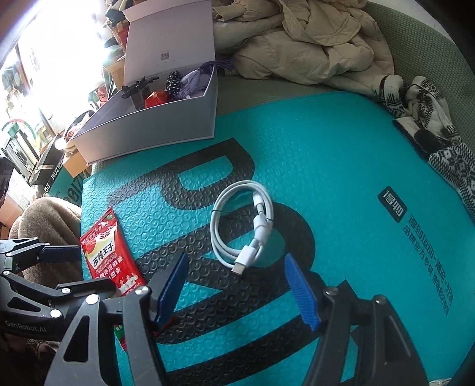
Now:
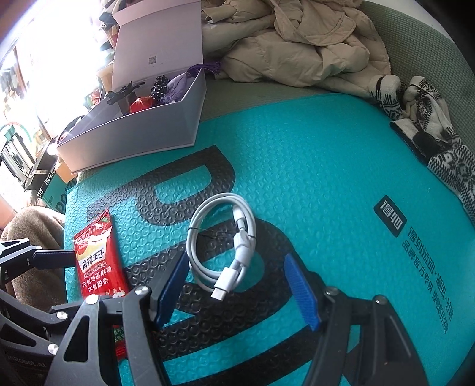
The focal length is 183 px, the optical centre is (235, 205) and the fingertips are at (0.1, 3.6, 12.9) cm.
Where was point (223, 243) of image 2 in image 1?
[247, 224]
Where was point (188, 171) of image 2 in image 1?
[209, 161]
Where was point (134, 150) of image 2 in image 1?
[153, 142]
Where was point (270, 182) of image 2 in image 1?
[286, 171]
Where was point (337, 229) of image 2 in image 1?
[346, 213]
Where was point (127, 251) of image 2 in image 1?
[153, 234]
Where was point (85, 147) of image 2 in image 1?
[101, 139]
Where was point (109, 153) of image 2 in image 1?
[127, 145]
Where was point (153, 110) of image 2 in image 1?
[171, 104]
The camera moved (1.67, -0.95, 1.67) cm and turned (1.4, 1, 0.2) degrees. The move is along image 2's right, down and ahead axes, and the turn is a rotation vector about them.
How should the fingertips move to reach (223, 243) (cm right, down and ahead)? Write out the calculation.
In image 1: (247, 224)
Lens distortion: small
With the camera's turn undone = (247, 224) rotated by (-1.4, -1, -0.2) degrees = (244, 228)
Parallax in x = 244 - 223 = 21 px
Pixels from centre = 244 - 235 = 9 px
Depth = (focal length · move right - pixels from centre · move ahead) / parallax = (183 · 1.67 - 9 · 1.67) / 21 = (305.61 - 15.03) / 21 = 290.58 / 21 = 13.8 cm
Right of the camera = (x - centre x) · depth / focal length = (223 - 235) · 13.8 / 183 = -0.9 cm
Down from the camera = (y - centre y) · depth / focal length = (243 - 205) · 13.8 / 183 = 2.9 cm
Offset = (right, down, depth) - fingertips = (-0.9, 2.9, 13.8) - (0.1, 3.6, 12.9) = (-1.0, -0.7, 0.9) cm
Between the fingers? maybe
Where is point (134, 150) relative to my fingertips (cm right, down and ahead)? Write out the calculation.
In image 1: (153, 142)
Lens distortion: too large to triangulate
Depth ≈ 20.0 cm
Right of the camera ≈ -12.9 cm
Down from the camera ≈ -7.0 cm
Offset = (right, down, depth) - fingertips = (-12.9, -7.0, 20.0) - (0.1, 3.6, 12.9) = (-13.0, -10.6, 7.1) cm
Between the fingers? no
